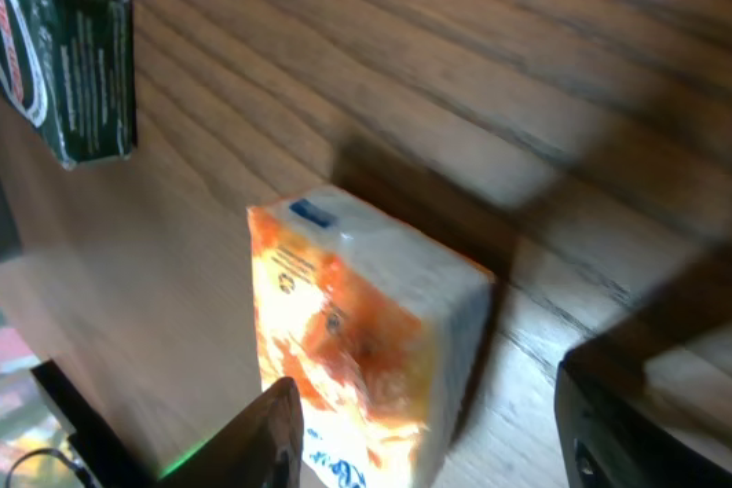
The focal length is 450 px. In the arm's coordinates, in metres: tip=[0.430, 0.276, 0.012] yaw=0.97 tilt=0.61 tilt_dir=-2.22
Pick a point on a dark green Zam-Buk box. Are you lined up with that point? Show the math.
Dark green Zam-Buk box: pixel (58, 40)
Where the gripper would land if lowered straight down: (416, 407)
Error right in the image ≈ -0.130 m
Error up in the image ≈ 0.072 m
Image right, in the arm's axes = (cos(yaw), sin(yaw)) = (cos(0.97), sin(0.97)) = (0.565, 0.825)
Image up, in the arm's axes = (-sin(yaw), cos(yaw)) = (-0.825, 0.565)
Move = error right · image right + error up · image up = -0.130 · (0.565, 0.825) + 0.072 · (-0.825, 0.565) = (-0.133, -0.067) m
Target = tip + move = (0.430, 0.276) + (-0.133, -0.067) = (0.297, 0.209) m
Distance to move = √((-0.133)² + (-0.067)²) = 0.149 m
Lined up (within 0.02 m)? 0.149 ≥ 0.02, so no
